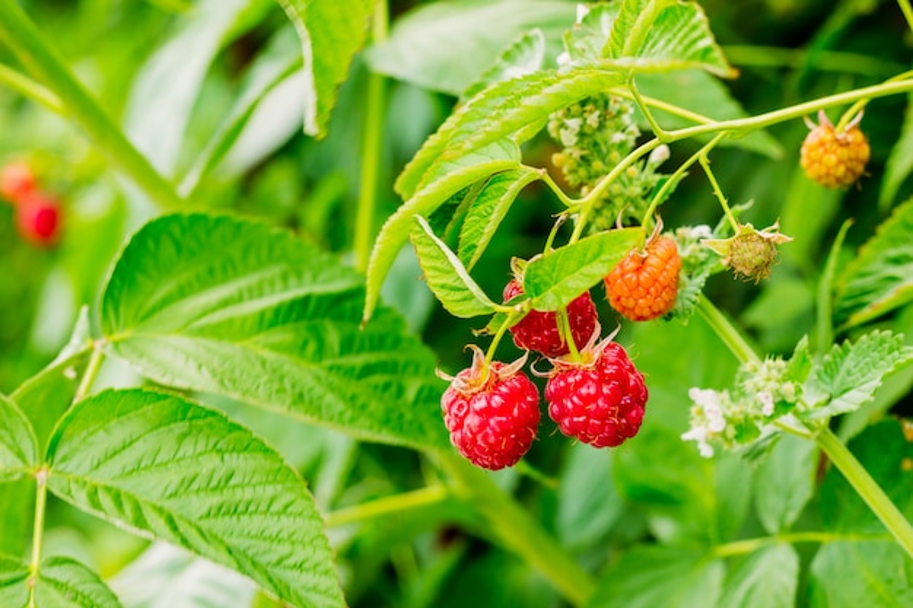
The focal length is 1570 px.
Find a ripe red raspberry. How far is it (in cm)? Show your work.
Position in the image: (492, 413)
Endpoints: (477, 349), (496, 470)
Size in the image = sqrt((496 - 477)**2 + (470 - 349)**2) = 122 px
Real size ~ 2.2 cm
Depth = focal length * real size / size in the image = 1570 * 2.2 / 122 = 28.3 cm
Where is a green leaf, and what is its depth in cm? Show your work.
Position in the image: (267, 328)
Endpoints: (118, 261), (436, 404)
Size in the image = sqrt((436 - 118)**2 + (404 - 261)**2) = 349 px
Real size ~ 7.7 cm
Depth = focal length * real size / size in the image = 1570 * 7.7 / 349 = 34.6 cm
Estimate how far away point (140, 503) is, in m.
0.30
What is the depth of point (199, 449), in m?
0.31
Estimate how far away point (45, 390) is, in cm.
35.2
